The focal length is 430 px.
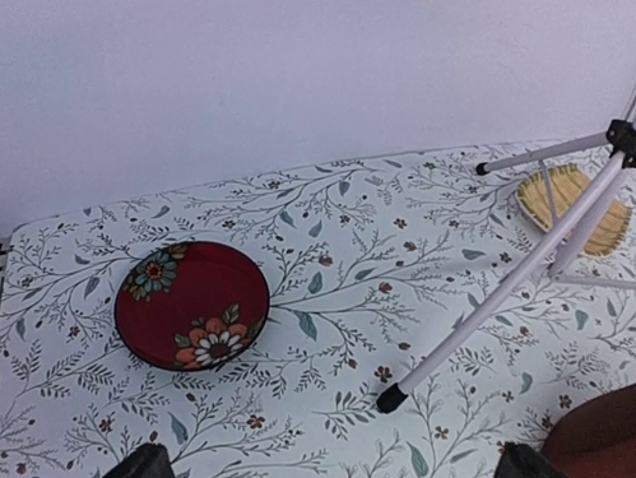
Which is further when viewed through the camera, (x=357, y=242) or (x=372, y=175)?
(x=372, y=175)

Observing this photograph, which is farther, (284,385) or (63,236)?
(63,236)

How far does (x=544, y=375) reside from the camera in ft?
1.307

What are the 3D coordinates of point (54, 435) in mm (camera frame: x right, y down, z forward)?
(-244, 177, 321)

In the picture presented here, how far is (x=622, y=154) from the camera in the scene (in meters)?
0.299

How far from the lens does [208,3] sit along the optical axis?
405mm

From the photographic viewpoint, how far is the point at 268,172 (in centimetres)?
59.6

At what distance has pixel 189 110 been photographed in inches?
19.20

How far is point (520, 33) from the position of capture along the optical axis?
1.806ft

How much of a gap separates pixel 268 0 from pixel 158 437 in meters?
0.449

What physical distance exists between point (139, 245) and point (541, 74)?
655mm

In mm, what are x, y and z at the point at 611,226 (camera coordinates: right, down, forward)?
(436, -22, 546)

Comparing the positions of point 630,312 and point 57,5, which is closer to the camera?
point 57,5

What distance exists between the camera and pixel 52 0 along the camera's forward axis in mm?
337

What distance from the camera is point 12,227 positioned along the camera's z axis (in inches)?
19.44

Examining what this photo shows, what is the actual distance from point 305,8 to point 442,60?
0.215 meters

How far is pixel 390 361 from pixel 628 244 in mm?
451
